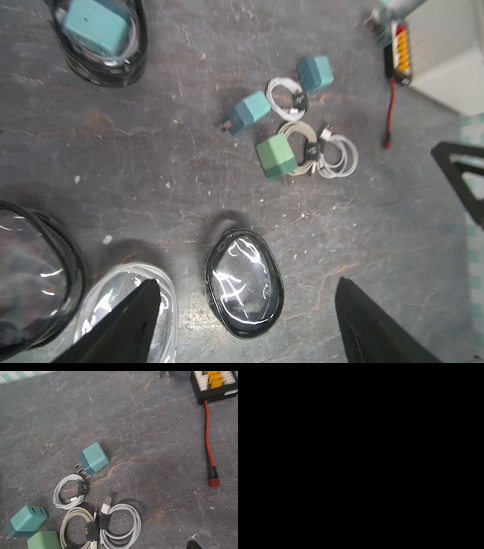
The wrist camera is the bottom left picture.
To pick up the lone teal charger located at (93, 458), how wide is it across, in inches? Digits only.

1.9

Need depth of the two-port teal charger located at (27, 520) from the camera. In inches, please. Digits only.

8.9

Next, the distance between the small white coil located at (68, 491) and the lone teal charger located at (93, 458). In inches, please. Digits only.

3.2

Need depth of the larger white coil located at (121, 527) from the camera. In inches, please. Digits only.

8.9

